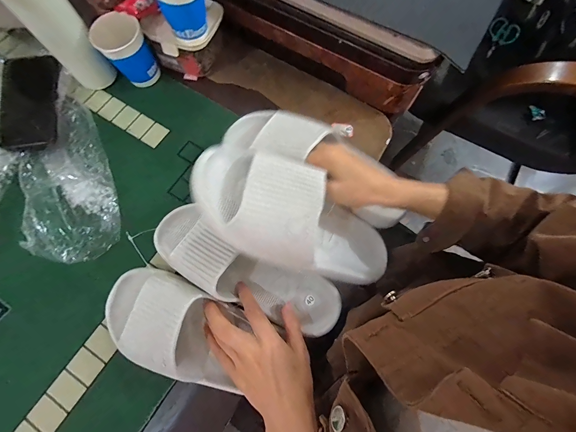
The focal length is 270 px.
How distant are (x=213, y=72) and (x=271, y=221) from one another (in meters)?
0.352

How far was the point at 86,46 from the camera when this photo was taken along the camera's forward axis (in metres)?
0.390

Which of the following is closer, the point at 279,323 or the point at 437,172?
the point at 279,323

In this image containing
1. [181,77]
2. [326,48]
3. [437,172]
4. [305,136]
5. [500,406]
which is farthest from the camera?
[437,172]

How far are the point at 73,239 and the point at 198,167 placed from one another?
23.4cm

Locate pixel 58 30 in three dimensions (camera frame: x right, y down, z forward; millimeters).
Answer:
(-306, -247, 359)

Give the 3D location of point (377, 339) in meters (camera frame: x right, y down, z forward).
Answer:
(0.076, 0.105, 0.229)

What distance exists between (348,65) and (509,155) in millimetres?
712

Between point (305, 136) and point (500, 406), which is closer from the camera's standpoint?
point (500, 406)

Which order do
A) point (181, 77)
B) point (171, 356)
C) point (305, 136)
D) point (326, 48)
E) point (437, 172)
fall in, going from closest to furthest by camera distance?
point (171, 356), point (305, 136), point (326, 48), point (181, 77), point (437, 172)

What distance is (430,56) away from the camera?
359 mm

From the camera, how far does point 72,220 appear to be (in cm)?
38.5

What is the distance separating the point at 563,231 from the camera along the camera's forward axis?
0.255 meters

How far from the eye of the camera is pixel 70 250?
357mm

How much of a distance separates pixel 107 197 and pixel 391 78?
0.451 m

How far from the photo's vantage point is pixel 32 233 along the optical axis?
1.065ft

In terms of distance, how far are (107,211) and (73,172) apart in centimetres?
7.2

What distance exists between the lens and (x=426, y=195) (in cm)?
31.2

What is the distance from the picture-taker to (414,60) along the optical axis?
0.368 m

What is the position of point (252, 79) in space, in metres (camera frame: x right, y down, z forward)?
(-0.062, -0.236, 0.466)

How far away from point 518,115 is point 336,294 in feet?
2.637

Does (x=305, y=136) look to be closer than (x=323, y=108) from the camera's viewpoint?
Yes

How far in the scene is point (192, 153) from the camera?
42.3 cm
